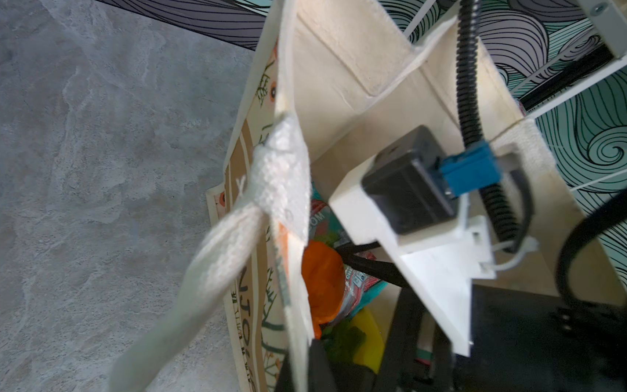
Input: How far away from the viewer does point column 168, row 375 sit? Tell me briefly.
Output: The camera is 10.1 inches from point column 168, row 375.
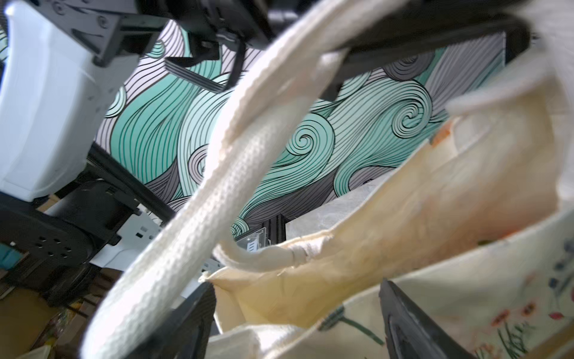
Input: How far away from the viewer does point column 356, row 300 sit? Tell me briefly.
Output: The camera is 3.8 inches from point column 356, row 300.
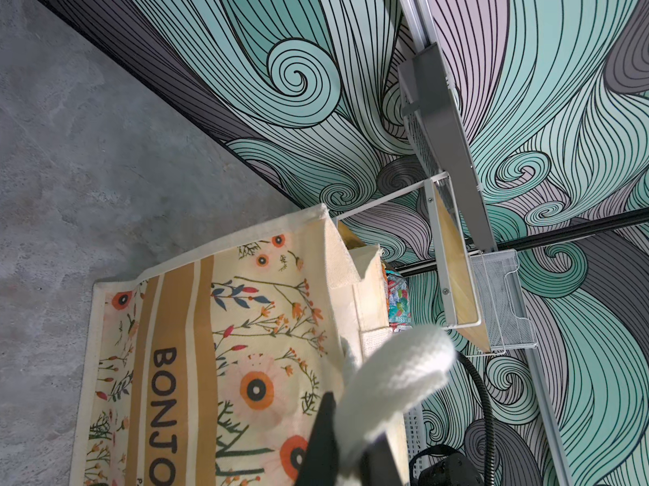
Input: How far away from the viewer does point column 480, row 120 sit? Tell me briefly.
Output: The camera is 19.5 inches from point column 480, row 120.
